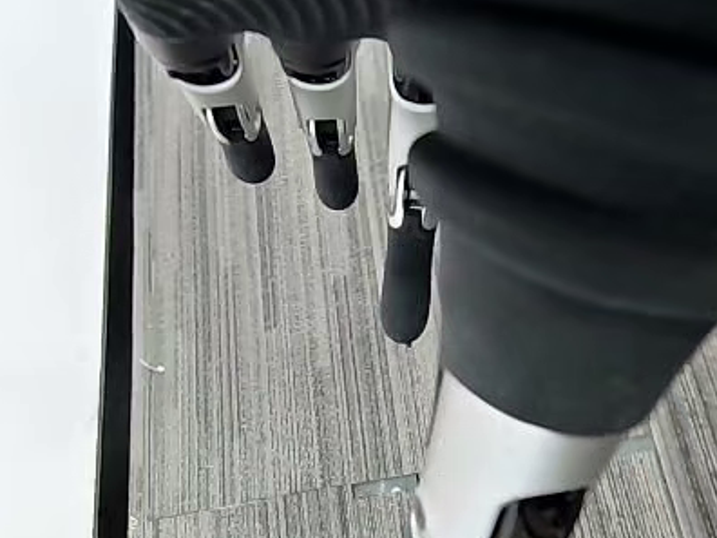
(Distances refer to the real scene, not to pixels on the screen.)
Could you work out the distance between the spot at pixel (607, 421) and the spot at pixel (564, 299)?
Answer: 1.8 centimeters
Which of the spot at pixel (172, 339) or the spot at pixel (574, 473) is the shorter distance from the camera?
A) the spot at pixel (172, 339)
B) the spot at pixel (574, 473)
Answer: B) the spot at pixel (574, 473)
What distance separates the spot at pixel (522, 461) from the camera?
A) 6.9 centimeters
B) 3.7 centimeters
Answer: A) 6.9 centimeters
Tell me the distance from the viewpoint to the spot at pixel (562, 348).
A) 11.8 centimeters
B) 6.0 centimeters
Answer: B) 6.0 centimeters
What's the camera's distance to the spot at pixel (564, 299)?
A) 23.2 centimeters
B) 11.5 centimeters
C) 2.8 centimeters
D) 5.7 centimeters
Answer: D) 5.7 centimeters
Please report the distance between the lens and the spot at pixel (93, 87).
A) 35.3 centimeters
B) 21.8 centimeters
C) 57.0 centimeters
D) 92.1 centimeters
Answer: D) 92.1 centimeters
